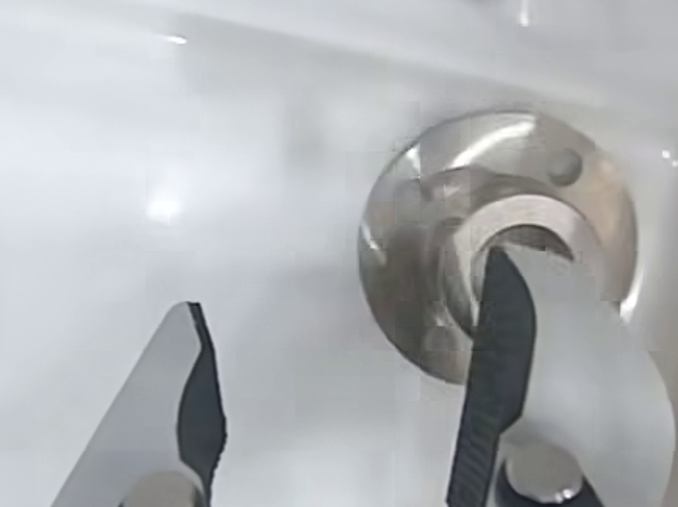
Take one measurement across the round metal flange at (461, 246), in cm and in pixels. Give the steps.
Physical span ≈ 5.8 cm
Opposite edges: (366, 295), (616, 169)
Span in pixels = sqrt((616 - 366)^2 + (295 - 169)^2) = 280 px
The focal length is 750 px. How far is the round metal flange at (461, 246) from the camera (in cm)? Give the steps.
Distance = focal length * physical span / span in pixels = 750 * 5.8 / 280 = 15.5 cm
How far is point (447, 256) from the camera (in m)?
0.150
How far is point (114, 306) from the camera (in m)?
0.164
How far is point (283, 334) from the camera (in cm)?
16.8
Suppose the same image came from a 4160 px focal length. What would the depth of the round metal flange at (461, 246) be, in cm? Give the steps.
Distance = focal length * physical span / span in pixels = 4160 * 5.8 / 280 = 86.2 cm
